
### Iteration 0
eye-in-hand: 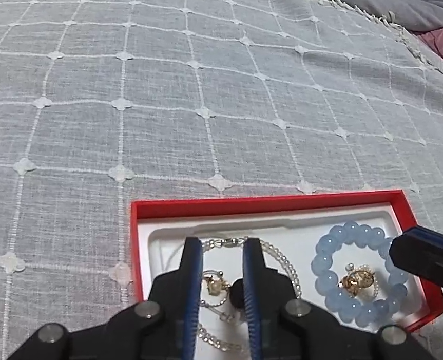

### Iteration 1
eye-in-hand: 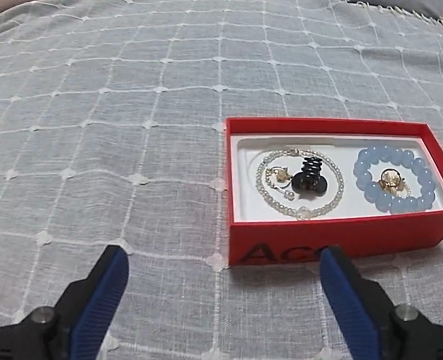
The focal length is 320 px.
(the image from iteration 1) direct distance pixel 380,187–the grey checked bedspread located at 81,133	11.3 inches
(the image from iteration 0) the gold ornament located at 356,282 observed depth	6.6 inches
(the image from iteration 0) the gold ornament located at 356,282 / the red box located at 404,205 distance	2.7 inches
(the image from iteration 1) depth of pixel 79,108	13.3 inches
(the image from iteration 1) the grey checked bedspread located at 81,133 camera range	12.1 inches
